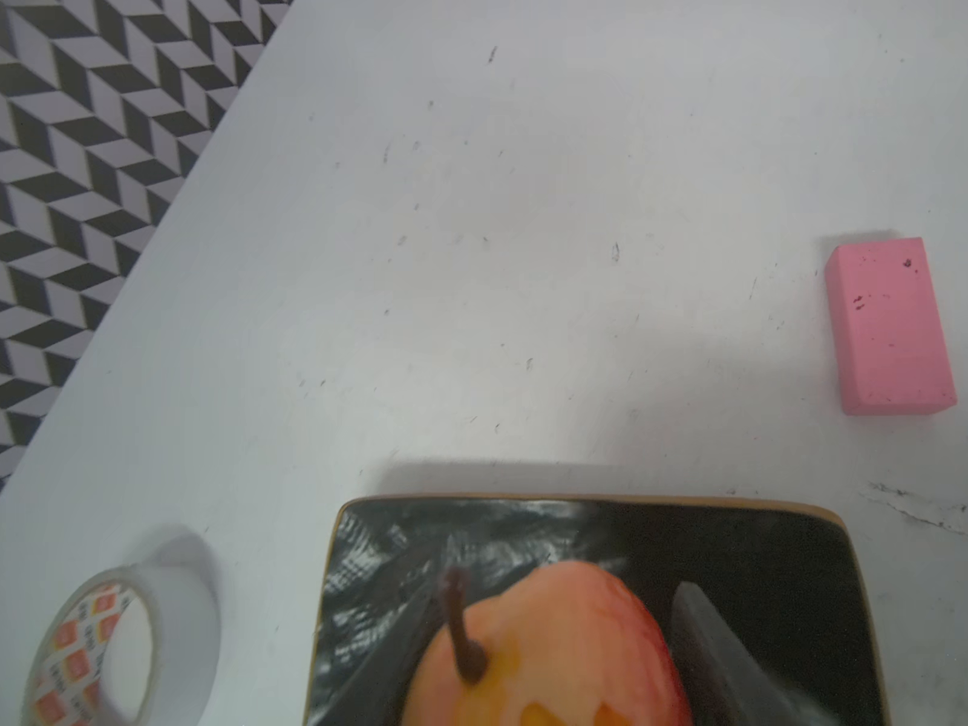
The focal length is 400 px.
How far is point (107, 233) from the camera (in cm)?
34.6
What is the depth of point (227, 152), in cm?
33.6
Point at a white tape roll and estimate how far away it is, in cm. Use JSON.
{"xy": [168, 628], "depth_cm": 18.7}
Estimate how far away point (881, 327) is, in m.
0.14
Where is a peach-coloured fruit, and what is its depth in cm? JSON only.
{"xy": [559, 656], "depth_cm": 6.9}
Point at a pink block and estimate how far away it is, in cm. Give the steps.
Pixel: (882, 300)
Edges: (878, 242), (901, 413)
Apparent size = sqrt((901 - 878)^2 + (413 - 242)^2) = 173 px
Real size: about 5.9 cm
Distance from the camera = focal length * real size / apparent size = 400 * 5.9 / 173 = 13.6 cm
